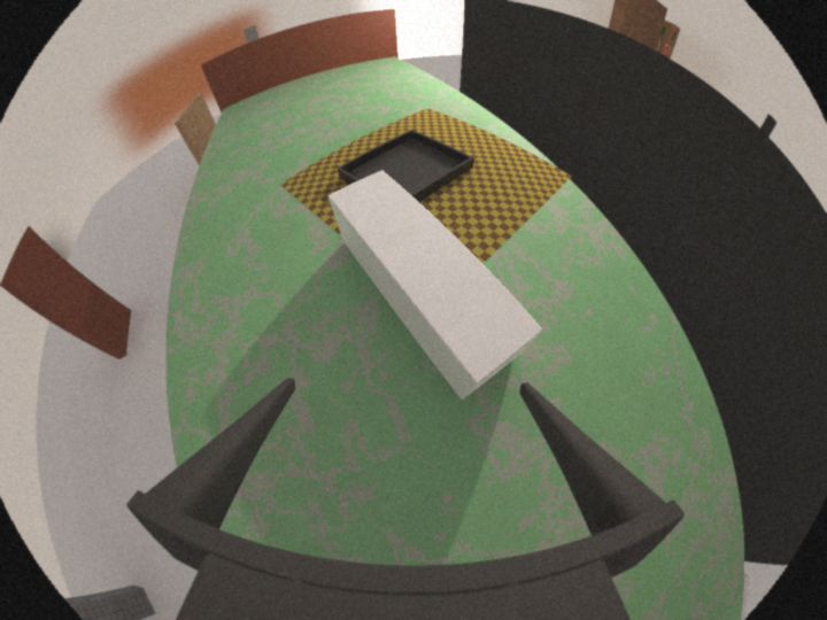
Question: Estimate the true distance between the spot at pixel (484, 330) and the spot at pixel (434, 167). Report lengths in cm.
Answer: 27.8

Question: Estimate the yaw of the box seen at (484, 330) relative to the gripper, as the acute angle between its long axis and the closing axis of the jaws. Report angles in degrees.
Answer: 55

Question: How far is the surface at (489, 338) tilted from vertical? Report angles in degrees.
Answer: 90

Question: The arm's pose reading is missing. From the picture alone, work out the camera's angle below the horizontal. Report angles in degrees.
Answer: 64

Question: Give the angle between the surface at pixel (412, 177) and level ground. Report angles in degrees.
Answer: 0

